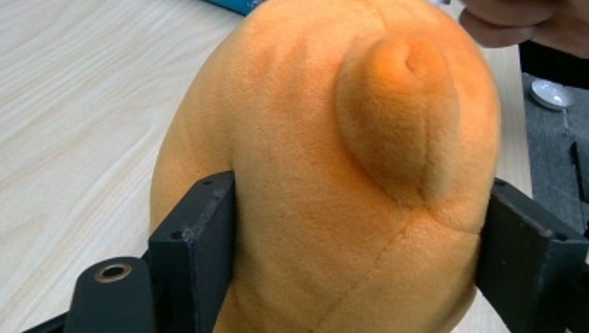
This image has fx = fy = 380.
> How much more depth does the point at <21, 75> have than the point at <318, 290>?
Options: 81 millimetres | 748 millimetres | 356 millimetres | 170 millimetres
170 millimetres
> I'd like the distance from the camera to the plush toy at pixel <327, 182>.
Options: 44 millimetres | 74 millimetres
74 millimetres
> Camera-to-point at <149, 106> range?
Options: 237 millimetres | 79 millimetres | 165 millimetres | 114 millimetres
237 millimetres
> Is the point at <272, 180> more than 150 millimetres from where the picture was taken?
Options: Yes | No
No
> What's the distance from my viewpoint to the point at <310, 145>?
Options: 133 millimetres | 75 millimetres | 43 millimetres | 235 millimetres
75 millimetres
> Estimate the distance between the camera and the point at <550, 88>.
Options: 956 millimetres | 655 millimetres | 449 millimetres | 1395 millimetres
1395 millimetres
